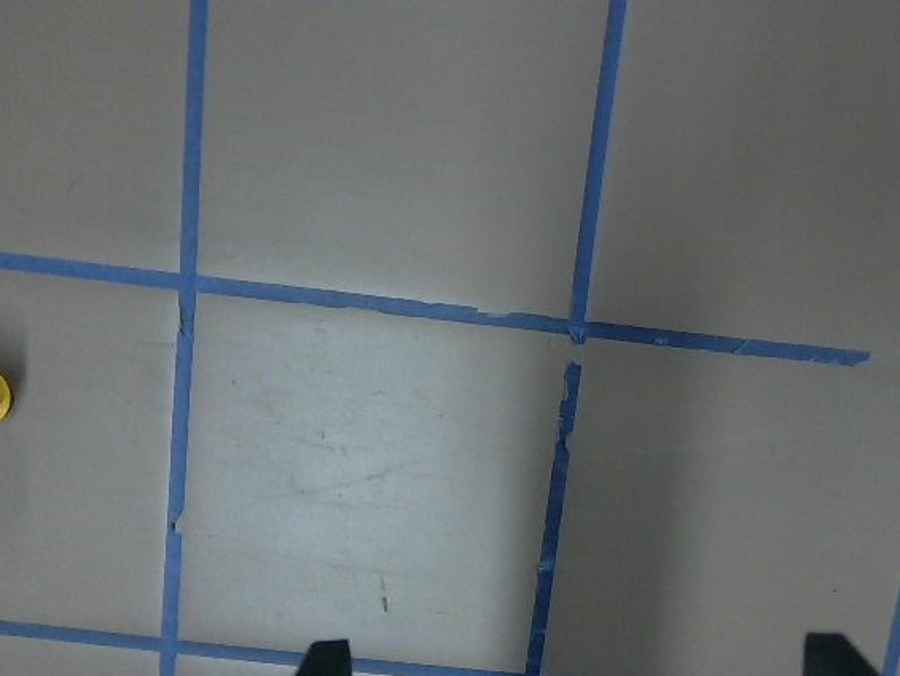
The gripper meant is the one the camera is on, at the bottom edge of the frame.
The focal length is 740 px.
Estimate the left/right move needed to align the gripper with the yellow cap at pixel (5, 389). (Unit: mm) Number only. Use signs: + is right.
-331
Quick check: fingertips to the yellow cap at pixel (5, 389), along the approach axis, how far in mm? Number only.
299
